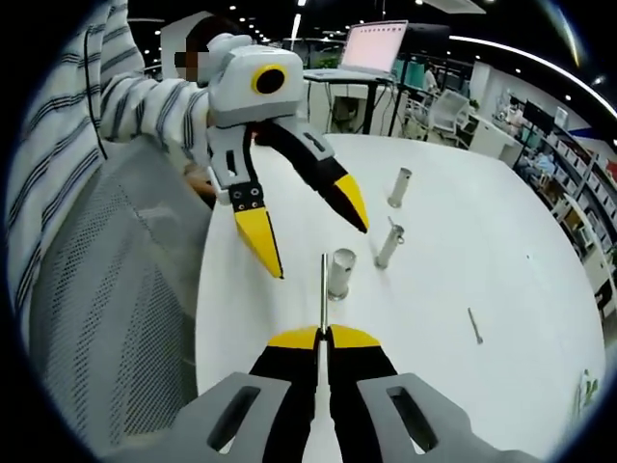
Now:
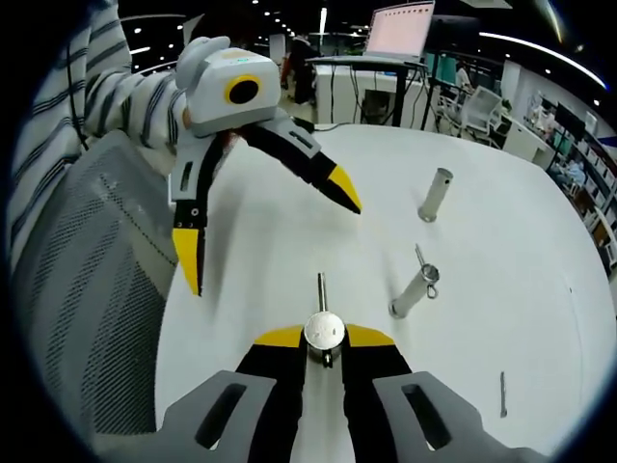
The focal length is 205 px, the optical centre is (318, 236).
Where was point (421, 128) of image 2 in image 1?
[389, 133]
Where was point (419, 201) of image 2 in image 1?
[388, 193]
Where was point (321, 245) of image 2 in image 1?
[321, 226]
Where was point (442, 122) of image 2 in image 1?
[410, 124]
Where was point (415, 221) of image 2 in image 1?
[386, 207]
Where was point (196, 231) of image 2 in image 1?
moved
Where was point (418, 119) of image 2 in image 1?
[387, 122]
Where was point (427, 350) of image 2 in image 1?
[406, 289]
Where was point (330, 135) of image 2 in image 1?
hidden
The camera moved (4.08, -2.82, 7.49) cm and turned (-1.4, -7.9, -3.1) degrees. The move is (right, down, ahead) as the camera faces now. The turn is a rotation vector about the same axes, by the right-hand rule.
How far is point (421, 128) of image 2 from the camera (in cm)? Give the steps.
Match in image 1: (389, 133)
Lens distortion: too large to triangulate
Depth: about 151.8 cm
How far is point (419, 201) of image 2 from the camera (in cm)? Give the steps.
Match in image 1: (388, 193)
Lens distortion: too large to triangulate
Depth: about 24.4 cm
